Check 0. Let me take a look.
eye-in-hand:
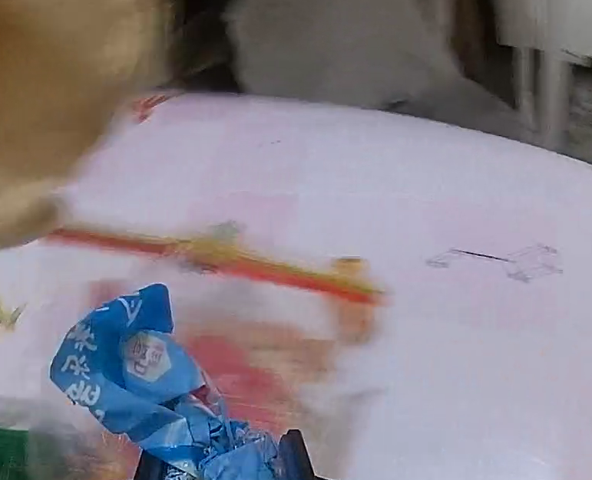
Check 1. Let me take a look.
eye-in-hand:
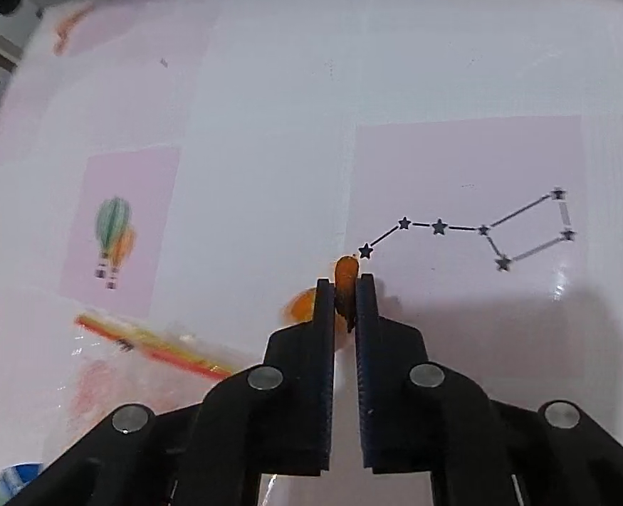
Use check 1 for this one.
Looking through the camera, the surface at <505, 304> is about 14.2 centimeters away.
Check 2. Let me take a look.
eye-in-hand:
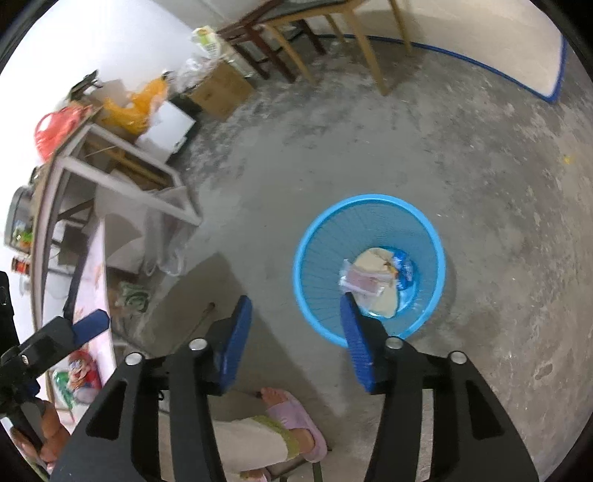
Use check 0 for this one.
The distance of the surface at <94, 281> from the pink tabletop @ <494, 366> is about 30.2 centimeters.
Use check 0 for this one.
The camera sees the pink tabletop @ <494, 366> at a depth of 23.5 centimeters.
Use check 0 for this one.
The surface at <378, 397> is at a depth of 24.1 centimeters.
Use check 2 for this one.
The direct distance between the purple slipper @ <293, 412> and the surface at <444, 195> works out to 68.2 centimeters.
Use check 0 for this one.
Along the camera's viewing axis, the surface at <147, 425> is 9.9 centimeters out.
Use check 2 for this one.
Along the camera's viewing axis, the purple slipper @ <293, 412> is 49.1 centimeters out.
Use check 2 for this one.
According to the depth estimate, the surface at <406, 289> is 43.9 centimeters from the camera.
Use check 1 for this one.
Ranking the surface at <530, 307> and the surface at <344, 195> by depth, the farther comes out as the surface at <344, 195>.
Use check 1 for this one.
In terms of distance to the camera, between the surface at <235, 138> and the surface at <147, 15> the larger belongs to the surface at <147, 15>.
